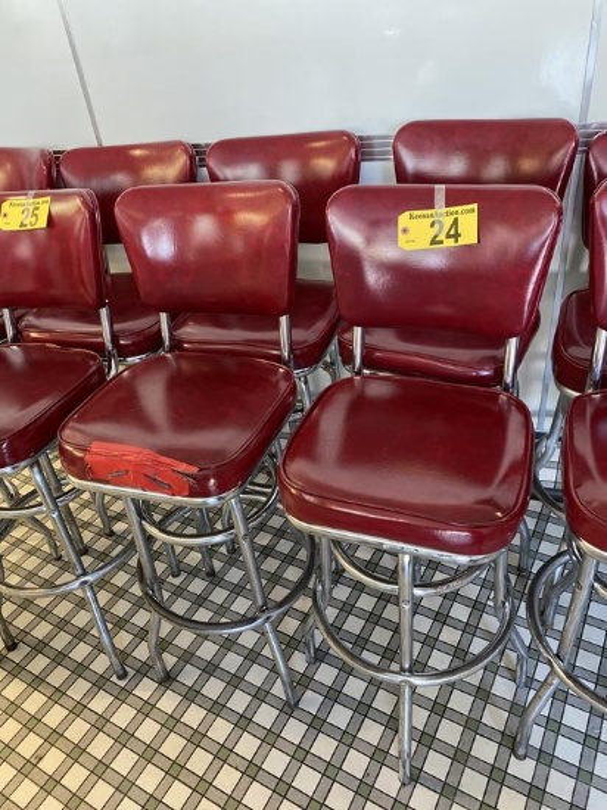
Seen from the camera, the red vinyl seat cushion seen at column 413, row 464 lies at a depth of 5 ft.
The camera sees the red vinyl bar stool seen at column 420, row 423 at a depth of 5 ft.
